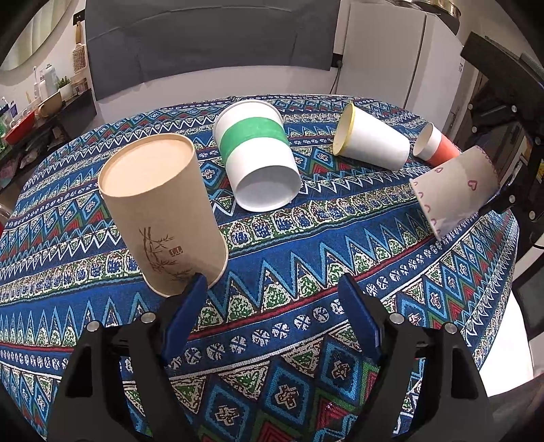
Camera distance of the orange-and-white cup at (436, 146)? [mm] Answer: About 246 millimeters.
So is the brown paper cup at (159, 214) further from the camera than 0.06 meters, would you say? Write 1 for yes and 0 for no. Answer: 1
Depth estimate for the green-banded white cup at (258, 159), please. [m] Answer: Around 0.142 meters.
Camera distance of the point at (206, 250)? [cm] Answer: 11.4 centimeters, roughly.
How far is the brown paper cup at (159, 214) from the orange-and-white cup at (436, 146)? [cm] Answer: I'd say 37.8 centimeters.
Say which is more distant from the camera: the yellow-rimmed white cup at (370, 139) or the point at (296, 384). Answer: The yellow-rimmed white cup at (370, 139).
